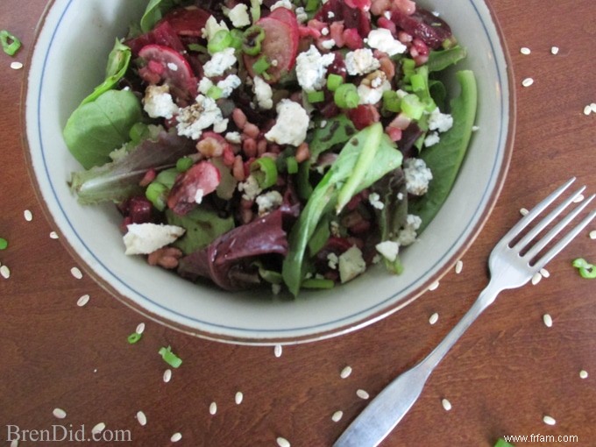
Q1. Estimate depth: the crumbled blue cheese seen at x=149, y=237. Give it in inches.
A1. 13 in

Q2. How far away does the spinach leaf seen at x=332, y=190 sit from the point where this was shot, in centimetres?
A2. 34 cm

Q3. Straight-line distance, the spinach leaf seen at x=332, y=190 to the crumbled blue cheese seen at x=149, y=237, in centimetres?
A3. 8 cm

